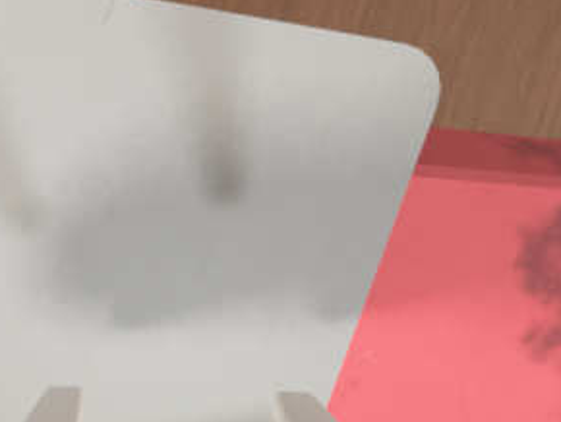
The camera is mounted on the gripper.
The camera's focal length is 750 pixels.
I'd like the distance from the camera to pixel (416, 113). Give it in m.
The depth is 0.155 metres.

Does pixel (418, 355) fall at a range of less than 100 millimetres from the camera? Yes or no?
No

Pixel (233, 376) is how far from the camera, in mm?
About 174 millimetres.

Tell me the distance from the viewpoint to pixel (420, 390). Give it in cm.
19.4 centimetres or so.

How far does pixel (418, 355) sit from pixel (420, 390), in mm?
11 millimetres

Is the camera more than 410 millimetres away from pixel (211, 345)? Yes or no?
No

